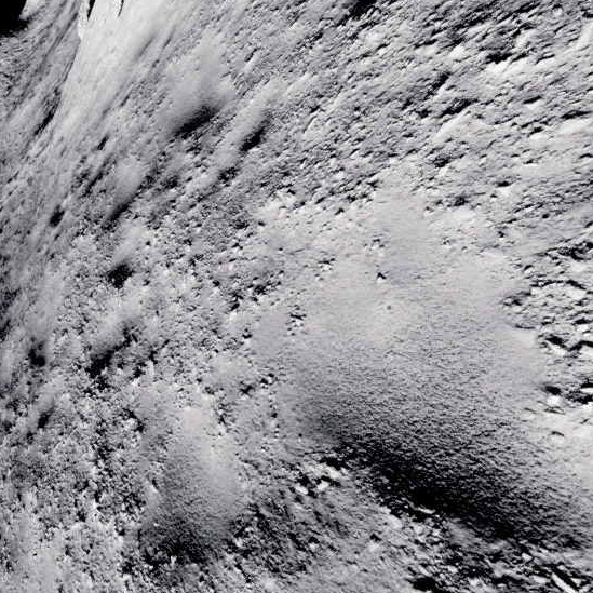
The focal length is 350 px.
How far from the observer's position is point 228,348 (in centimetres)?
245

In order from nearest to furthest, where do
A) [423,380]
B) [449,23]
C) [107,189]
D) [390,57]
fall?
1. [423,380]
2. [449,23]
3. [390,57]
4. [107,189]

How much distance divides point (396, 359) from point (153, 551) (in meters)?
2.12

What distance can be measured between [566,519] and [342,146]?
7.04 feet

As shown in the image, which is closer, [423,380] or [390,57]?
[423,380]

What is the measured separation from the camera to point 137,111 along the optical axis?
5.72 metres

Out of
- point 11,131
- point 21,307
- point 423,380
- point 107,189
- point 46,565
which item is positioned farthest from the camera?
point 11,131

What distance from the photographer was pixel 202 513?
212 centimetres

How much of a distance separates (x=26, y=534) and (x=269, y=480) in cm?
343

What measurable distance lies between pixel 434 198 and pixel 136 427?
284 cm

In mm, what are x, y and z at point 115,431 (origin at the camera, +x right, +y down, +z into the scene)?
(-1622, 1217, 3108)

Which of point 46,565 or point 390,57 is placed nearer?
point 390,57

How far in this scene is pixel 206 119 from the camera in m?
3.81

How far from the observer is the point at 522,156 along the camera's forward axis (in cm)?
149

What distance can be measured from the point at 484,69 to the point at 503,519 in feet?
6.59

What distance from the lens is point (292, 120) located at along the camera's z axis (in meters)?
2.73

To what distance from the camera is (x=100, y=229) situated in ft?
16.6

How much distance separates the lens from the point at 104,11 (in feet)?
33.0

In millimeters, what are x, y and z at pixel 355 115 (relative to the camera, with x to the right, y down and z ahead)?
(390, -1172, 2268)

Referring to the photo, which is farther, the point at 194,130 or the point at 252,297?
the point at 194,130

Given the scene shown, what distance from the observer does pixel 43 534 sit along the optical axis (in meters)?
3.33

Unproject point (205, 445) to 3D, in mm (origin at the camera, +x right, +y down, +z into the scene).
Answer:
(-603, 1001, 2299)

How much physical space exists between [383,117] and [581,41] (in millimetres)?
929
